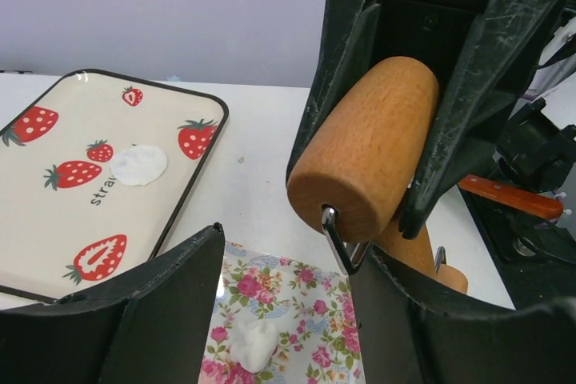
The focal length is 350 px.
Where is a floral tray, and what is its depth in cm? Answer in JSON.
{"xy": [276, 290], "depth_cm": 37.7}
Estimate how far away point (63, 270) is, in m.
0.358
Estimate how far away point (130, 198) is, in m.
0.423
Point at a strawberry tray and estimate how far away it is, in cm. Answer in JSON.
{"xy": [60, 227], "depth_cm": 38.7}
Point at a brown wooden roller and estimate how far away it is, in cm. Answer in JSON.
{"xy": [354, 168], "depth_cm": 8.4}
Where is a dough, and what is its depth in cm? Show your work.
Position in the image: (138, 164)
Edge pixels: (113, 176), (165, 154)
Size in pixels = sqrt((165 - 113)^2 + (176 - 154)^2) = 56 px
Real size: about 7.0 cm
Distance from the camera = focal length * real size / size in pixels = 350 * 7.0 / 56 = 43.8 cm
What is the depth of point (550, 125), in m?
0.379
